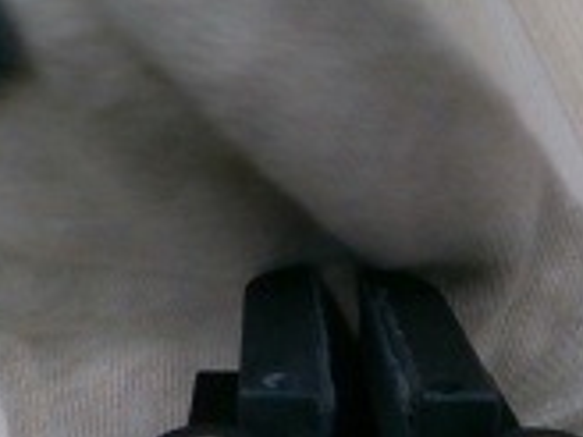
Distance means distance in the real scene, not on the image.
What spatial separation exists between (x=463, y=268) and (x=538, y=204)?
0.59 inches

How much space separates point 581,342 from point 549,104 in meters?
0.06

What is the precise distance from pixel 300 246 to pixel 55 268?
0.101 ft

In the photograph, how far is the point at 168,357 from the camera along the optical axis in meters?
0.10

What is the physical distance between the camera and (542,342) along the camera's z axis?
0.10m

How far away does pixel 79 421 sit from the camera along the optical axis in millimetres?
91

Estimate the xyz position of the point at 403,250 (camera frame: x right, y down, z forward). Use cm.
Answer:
(1.3, 0.4, 9.4)

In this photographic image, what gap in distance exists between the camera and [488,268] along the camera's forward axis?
0.10 metres

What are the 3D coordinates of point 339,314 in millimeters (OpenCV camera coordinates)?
(6, 12, 98)

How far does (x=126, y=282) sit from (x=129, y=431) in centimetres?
1.9

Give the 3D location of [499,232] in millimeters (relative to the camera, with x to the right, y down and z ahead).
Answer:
(26, 2, 97)

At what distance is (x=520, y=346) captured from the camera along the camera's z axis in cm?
9.8

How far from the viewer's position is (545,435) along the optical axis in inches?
2.76

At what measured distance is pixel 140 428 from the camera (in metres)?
0.09

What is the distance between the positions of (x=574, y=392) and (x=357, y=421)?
0.03m

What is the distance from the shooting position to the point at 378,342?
83 mm

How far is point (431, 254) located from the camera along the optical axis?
95 millimetres
